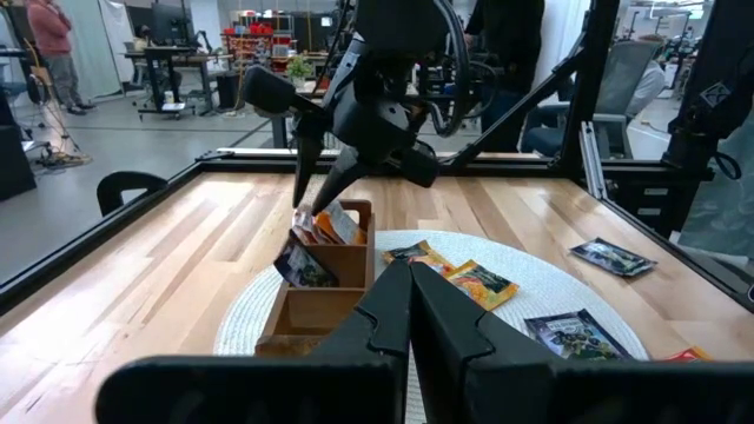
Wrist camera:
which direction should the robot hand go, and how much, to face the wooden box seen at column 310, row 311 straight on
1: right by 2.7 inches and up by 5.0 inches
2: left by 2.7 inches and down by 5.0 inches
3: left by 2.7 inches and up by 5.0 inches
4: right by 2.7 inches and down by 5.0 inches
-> 2: left by 2.7 inches and down by 5.0 inches
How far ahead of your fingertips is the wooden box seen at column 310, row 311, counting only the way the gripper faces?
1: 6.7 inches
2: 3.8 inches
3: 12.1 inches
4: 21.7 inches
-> 1: 6.7 inches
